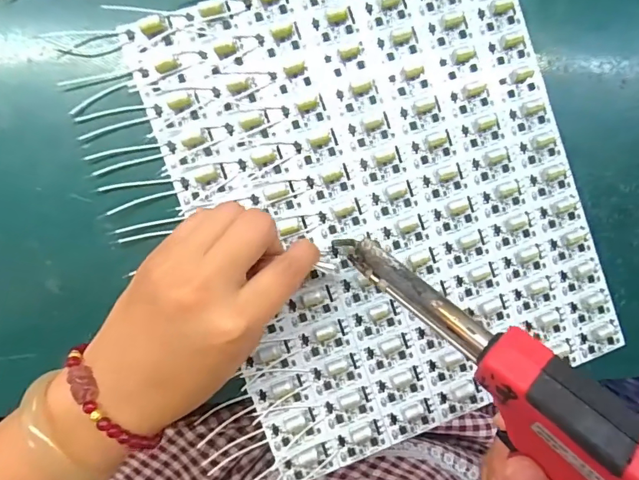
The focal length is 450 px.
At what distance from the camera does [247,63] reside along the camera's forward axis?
0.277 metres

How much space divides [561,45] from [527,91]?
4.3cm

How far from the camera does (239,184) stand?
10.91 inches

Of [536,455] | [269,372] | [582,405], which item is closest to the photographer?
[582,405]

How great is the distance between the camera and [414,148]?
283 mm

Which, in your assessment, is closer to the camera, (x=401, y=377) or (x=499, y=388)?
(x=499, y=388)

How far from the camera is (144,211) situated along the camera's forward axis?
27.4cm

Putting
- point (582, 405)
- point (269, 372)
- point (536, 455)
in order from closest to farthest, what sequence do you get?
point (582, 405)
point (536, 455)
point (269, 372)

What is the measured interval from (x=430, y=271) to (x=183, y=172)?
16.3 cm

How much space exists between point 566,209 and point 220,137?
0.749ft

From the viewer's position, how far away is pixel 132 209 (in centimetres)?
27.3

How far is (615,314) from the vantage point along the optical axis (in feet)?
0.959

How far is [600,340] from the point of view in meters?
0.293

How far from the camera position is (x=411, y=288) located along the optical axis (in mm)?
226

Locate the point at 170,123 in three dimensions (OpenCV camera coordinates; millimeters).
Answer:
(-86, -68, 275)

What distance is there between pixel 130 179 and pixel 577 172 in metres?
0.286

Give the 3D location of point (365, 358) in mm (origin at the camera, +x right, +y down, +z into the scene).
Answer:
(30, 75, 282)

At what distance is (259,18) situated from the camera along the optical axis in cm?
27.8

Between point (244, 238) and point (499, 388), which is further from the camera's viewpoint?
point (244, 238)

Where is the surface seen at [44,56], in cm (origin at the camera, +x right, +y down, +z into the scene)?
(-15.6, -10.4, 27.3)

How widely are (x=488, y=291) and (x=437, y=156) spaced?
9.4cm

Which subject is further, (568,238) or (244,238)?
(568,238)

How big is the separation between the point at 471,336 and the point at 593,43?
23.0 cm
